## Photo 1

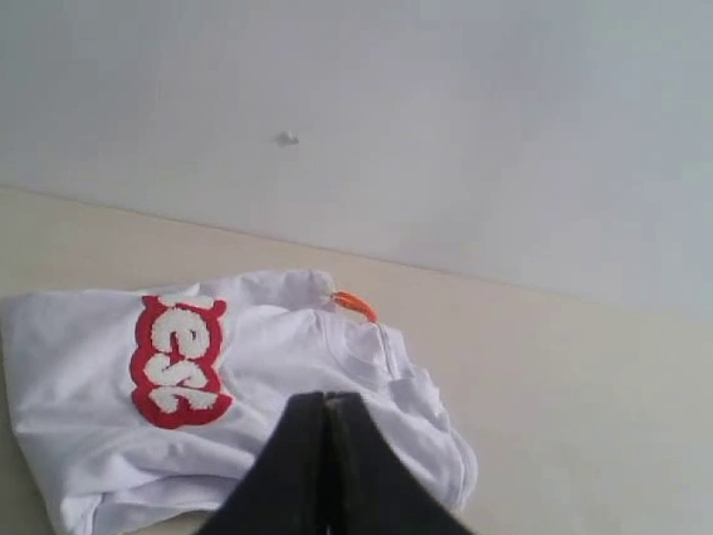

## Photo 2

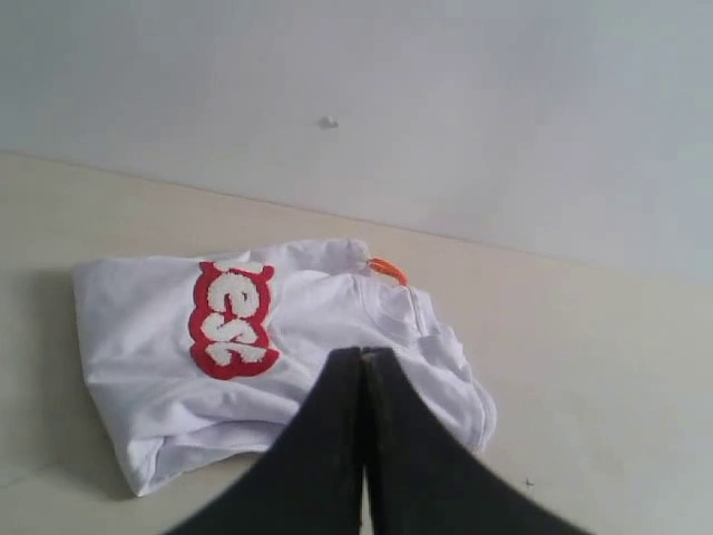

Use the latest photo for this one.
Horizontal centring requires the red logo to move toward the right.
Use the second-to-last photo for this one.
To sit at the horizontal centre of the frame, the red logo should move right.
